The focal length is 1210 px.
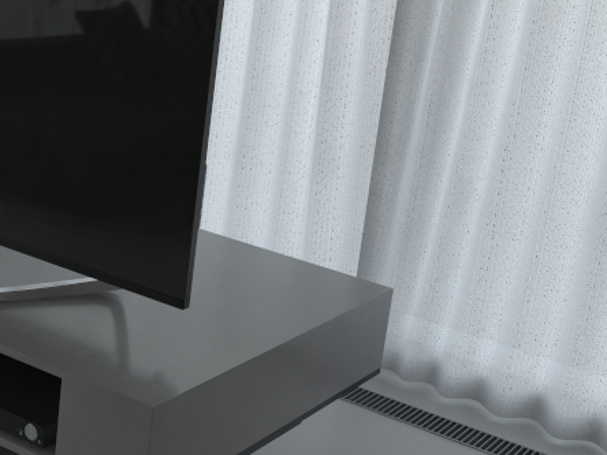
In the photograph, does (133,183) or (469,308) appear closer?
(133,183)

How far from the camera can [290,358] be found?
7.57 feet

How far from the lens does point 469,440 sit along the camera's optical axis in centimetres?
320

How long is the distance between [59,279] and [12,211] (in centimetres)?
21

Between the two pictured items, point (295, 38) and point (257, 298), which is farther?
point (295, 38)

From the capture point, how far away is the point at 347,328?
8.22 feet

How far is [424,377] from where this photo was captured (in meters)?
3.44

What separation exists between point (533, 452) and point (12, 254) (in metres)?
1.44

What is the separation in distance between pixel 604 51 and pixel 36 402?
1.69m

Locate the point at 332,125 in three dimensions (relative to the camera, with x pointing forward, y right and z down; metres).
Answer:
(3.44, 0.08, -0.29)

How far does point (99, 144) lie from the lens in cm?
215

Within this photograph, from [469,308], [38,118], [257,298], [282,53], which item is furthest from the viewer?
[282,53]

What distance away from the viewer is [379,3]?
331 centimetres

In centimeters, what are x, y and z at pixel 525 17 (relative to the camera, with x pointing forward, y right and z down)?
(311, 57, -54)

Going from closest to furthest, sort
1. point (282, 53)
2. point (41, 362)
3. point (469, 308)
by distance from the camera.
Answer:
1. point (41, 362)
2. point (469, 308)
3. point (282, 53)

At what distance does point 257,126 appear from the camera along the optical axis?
3569 millimetres

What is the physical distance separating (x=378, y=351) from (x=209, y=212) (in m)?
1.20

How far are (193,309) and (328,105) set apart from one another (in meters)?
1.20

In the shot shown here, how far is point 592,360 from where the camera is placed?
3.16 metres

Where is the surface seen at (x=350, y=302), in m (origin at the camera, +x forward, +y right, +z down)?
(2.54, 0.10, 0.16)

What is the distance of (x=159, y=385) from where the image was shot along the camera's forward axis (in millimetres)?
2006

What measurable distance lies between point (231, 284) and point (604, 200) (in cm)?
104

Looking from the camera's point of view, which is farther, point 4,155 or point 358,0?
point 358,0
